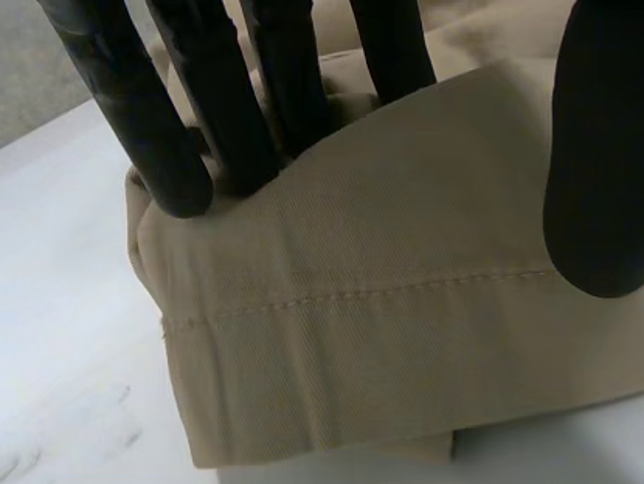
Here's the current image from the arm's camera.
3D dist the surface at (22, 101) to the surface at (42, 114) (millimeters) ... 23
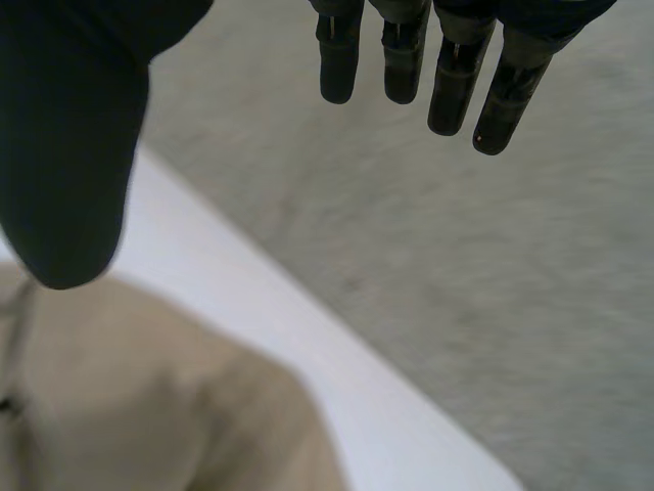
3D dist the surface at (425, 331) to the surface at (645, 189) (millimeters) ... 387
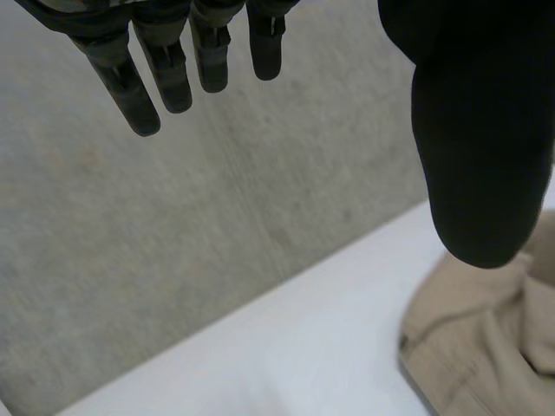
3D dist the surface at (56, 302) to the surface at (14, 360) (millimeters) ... 122
